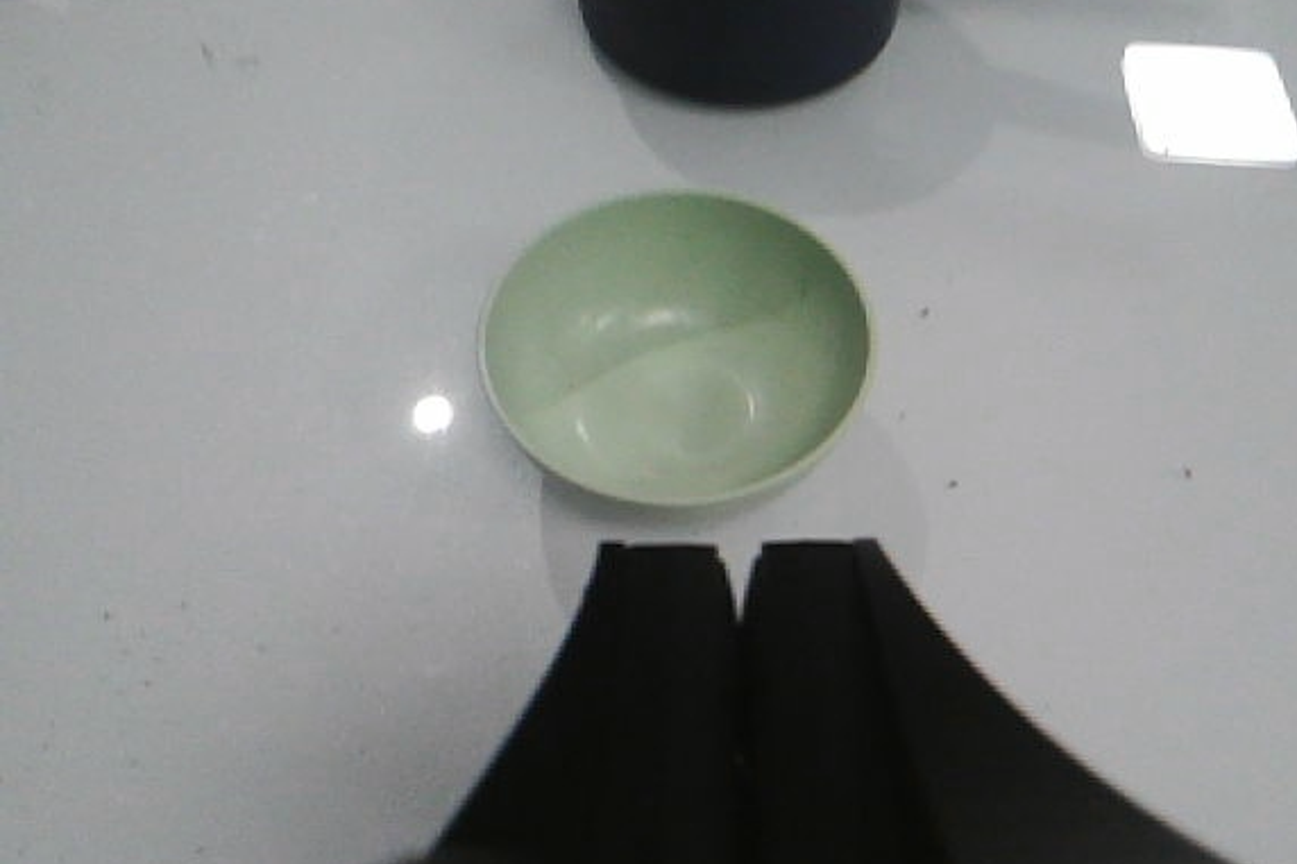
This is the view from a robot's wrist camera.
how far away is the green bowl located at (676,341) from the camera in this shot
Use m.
~0.458 m.

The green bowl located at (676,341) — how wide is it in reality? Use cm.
~13.7 cm.

